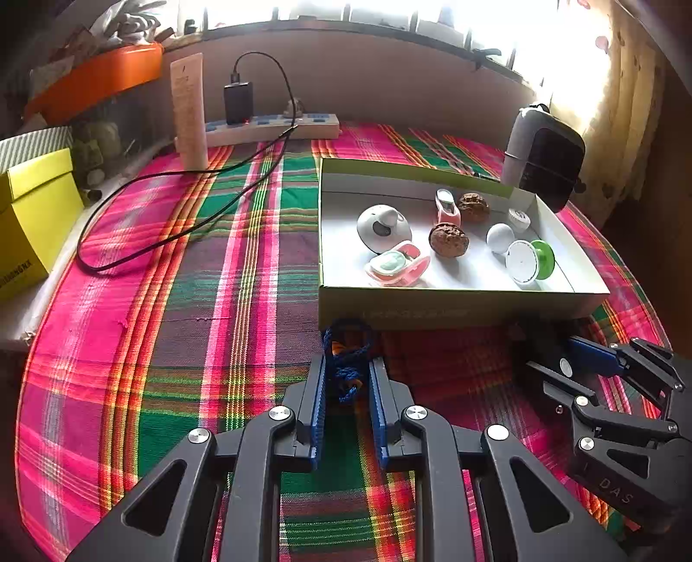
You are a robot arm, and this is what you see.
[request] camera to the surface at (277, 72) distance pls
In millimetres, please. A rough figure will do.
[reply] about 362 mm
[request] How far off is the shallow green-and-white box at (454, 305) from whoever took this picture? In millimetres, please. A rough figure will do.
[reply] about 128 mm
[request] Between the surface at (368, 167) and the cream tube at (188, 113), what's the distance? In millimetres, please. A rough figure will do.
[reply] about 209 mm
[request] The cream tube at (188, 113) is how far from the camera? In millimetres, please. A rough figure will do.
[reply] about 200 mm
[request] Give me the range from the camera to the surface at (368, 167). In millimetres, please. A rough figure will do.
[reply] about 212 mm
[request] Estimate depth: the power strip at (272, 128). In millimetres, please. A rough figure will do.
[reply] about 314 mm
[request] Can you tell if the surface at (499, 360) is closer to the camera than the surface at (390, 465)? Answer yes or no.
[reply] no
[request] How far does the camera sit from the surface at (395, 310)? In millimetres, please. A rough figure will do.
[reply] about 128 mm
